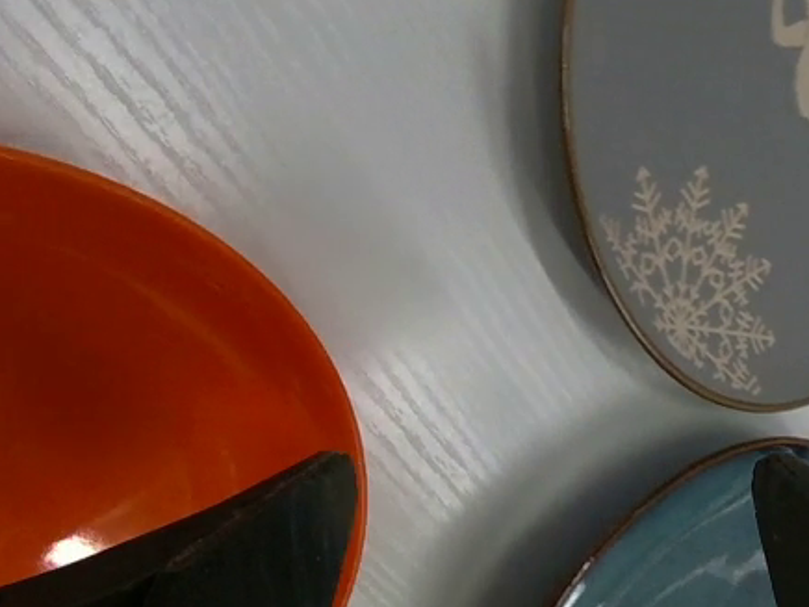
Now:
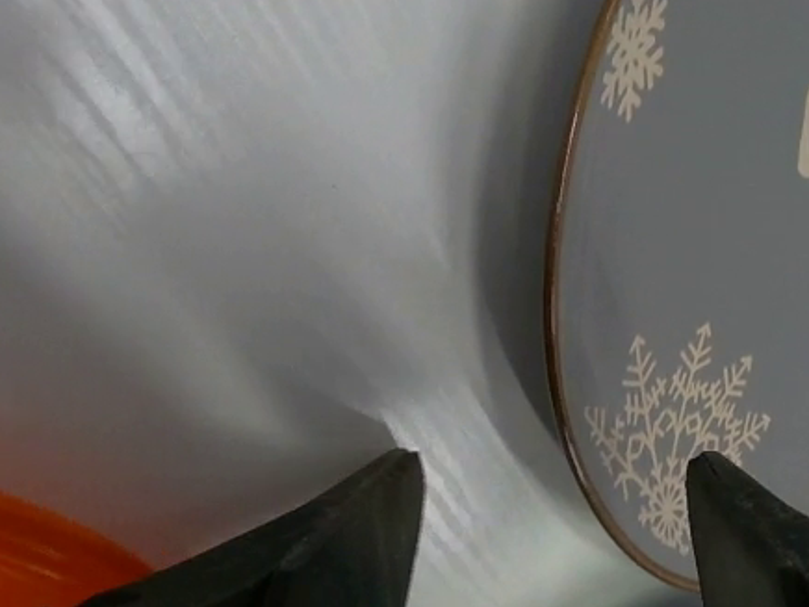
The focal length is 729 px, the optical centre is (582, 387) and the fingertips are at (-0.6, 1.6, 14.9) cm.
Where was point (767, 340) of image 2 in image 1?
[760, 191]
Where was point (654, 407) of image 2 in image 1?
[662, 233]
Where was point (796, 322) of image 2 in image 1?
[786, 178]
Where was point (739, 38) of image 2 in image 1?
out of view
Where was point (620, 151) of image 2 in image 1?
[613, 7]
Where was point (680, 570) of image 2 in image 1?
[697, 379]
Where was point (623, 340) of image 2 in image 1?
[629, 168]
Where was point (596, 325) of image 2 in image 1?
[604, 152]
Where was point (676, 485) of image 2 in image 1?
[687, 310]
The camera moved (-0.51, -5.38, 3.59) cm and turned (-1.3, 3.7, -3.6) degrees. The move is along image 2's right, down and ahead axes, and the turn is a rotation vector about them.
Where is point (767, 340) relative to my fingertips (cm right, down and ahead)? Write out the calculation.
In image 1: (760, 191)
Lens distortion: small
Without the rotation = (760, 191) rotated by (1.3, -3.7, 3.6) degrees = (724, 186)
Disparity in y = 186 − 340 = -154 px
Pixels from centre = 186 − 387 = -201 px
Depth = (focal length × move down − pixels from centre × move ahead) / disparity = (729 × (-5.38) − (-201) × 3.59) / (-154) = (-3922.02 − (-721.59)) / (-154) = -3200.43 / (-154) = 20.8 cm
Right of the camera = (x − centre x) × depth / focal length = (767 − 582) × 20.8 / 729 = 5.3 cm
Down from the camera = (y − centre y) × depth / focal length = (340 − 387) × 20.8 / 729 = -1.3 cm
Offset = (right, down, depth) − fingertips = (5.3, -1.3, 20.8) − (-0.6, 1.6, 14.9) = (5.9, -2.9, 5.9) cm
If I closed now, would that point be between the fingertips? no
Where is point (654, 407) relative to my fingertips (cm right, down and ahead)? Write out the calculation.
In image 1: (662, 233)
Lens distortion: small
Without the rotation = (662, 233) rotated by (1.3, -3.7, 3.6) degrees = (625, 220)
Disparity in y = 220 − 407 = -187 px
Pixels from centre = 220 − 387 = -167 px
Depth = (focal length × move down − pixels from centre × move ahead) / disparity = (729 × (-5.38) − (-167) × 3.59) / (-187) = (-3922.02 − (-599.53)) / (-187) = -3322.49 / (-187) = 17.8 cm
Right of the camera = (x − centre x) × depth / focal length = (654 − 582) × 17.8 / 729 = 1.8 cm
Down from the camera = (y − centre y) × depth / focal length = (407 − 387) × 17.8 / 729 = 0.5 cm
Offset = (right, down, depth) − fingertips = (1.8, 0.5, 17.8) − (-0.6, 1.6, 14.9) = (2.4, -1.1, 2.9) cm
If I closed now, would that point be between the fingertips? no
